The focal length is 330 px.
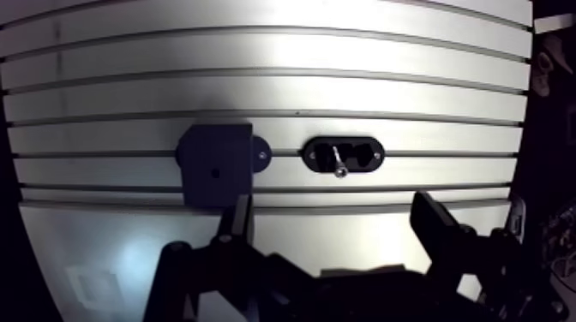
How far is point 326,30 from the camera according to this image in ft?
1.191

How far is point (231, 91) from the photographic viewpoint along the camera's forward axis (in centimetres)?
37.8

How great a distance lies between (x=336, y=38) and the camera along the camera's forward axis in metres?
0.360

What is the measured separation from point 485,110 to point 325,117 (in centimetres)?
23.8

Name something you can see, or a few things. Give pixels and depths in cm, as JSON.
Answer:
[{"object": "bolt", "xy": [340, 167], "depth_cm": 35.9}]

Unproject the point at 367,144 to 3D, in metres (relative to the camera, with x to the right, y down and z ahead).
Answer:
(0.111, -0.024, 0.389)

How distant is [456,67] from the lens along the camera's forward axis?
0.373 meters

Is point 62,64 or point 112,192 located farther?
point 112,192

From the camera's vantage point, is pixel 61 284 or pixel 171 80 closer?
pixel 171 80

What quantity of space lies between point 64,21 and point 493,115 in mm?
603

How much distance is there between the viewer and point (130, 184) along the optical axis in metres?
0.413

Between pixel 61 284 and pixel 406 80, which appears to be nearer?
pixel 406 80

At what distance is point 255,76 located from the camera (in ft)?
1.225

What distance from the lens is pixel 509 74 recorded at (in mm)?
375

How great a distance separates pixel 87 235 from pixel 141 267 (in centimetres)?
9.6

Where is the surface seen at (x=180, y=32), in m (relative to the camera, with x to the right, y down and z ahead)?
(-0.113, -0.156, 0.357)

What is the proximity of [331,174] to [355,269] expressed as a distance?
6.04 inches

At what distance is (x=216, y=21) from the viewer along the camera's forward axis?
1.146 feet
